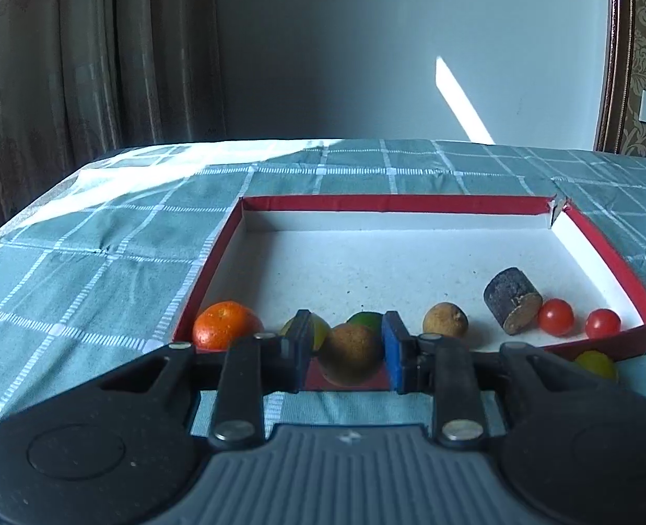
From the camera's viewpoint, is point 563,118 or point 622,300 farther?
point 563,118

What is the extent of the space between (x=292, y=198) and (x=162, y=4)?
996 mm

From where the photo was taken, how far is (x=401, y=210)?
1.152ft

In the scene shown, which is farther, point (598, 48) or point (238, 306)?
point (598, 48)

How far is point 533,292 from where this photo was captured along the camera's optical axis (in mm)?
229

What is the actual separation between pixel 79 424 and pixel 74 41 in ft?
3.005

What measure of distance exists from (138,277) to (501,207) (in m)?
0.339

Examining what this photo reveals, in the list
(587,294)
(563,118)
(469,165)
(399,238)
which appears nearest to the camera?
(587,294)

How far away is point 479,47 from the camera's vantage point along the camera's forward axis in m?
0.912

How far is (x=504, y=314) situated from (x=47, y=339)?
1.072 feet

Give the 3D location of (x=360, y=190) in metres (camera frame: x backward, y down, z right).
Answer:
(-0.447, -0.084, 0.043)

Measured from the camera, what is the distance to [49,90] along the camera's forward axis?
2.130ft

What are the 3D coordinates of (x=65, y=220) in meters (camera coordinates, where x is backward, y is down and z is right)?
(-0.402, -0.043, -0.319)

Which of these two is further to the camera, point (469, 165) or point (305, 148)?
point (305, 148)

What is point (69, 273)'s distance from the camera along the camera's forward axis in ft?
1.005

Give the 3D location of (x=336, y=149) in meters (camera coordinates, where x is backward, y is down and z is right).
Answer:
(-0.586, -0.175, 0.019)

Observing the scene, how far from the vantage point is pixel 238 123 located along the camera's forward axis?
127.5 centimetres

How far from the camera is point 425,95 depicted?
3.422 feet

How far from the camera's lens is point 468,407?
0.069 metres

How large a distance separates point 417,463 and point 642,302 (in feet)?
0.882

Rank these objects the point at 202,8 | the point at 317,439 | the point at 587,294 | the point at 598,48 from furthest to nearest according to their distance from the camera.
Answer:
1. the point at 202,8
2. the point at 598,48
3. the point at 587,294
4. the point at 317,439

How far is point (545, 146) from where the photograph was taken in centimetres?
98.2

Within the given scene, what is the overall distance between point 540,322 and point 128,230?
0.390m
